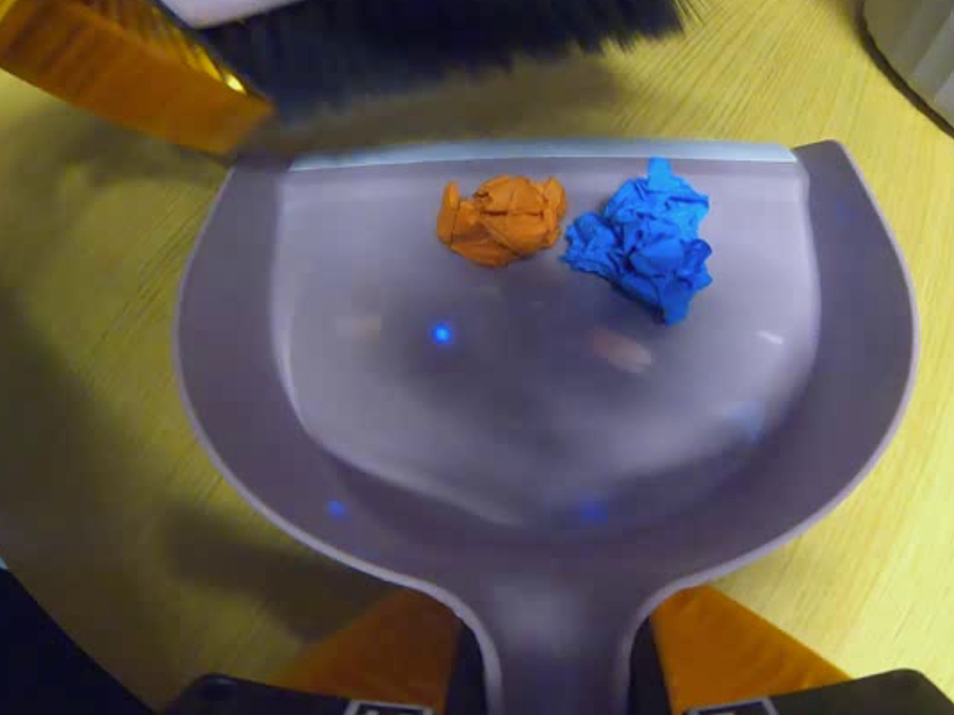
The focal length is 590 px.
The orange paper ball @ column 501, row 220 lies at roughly 16.4 centimeters from the camera.
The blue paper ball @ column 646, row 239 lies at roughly 16.5 centimeters from the camera.
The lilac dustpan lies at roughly 16.5 centimeters from the camera.
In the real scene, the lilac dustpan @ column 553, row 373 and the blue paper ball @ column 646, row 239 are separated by 5.1 centimeters, point to point.
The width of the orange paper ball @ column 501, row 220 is 3.8 centimeters.
